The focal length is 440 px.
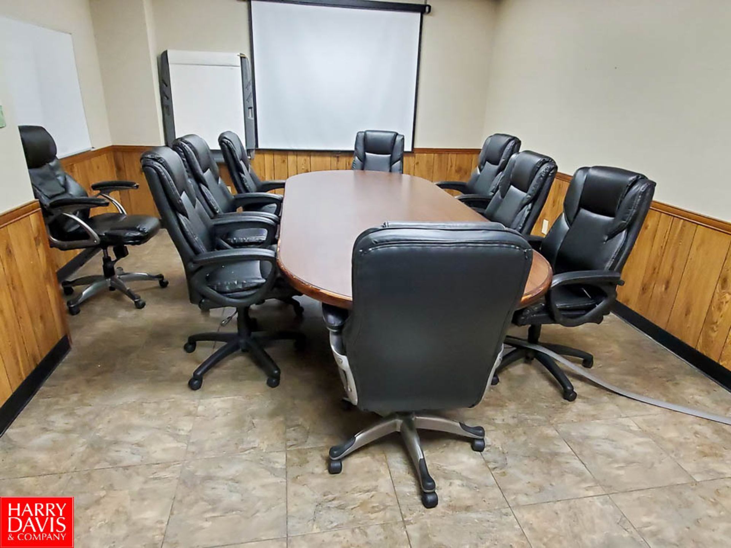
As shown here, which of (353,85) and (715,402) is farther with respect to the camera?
(353,85)

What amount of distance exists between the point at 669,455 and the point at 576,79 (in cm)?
275

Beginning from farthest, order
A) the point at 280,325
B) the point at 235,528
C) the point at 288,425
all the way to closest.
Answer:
the point at 280,325, the point at 288,425, the point at 235,528

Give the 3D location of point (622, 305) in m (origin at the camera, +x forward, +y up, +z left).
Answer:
(2.94, -0.21, -1.70)

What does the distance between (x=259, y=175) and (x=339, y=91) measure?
48.3 inches

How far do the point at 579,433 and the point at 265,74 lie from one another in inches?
165

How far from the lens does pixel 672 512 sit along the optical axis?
1.51m

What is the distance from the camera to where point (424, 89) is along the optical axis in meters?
4.74

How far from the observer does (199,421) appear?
1860mm

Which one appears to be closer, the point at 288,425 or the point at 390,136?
the point at 288,425

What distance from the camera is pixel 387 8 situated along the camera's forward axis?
14.4 ft

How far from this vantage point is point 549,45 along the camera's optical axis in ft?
12.1

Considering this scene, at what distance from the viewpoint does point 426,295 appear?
116 centimetres

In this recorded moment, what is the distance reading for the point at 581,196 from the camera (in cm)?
211

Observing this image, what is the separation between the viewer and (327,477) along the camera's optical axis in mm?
1608

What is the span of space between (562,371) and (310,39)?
3887mm

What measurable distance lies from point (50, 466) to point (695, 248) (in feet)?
10.3

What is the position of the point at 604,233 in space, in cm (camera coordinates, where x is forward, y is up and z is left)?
(195, 18, -106)

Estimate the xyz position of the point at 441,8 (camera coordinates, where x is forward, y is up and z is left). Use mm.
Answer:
(4469, 2680, -770)

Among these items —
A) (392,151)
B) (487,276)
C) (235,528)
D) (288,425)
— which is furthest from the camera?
(392,151)

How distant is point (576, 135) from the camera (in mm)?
3379

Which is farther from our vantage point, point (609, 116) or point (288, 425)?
point (609, 116)

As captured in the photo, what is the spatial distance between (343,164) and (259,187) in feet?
4.81
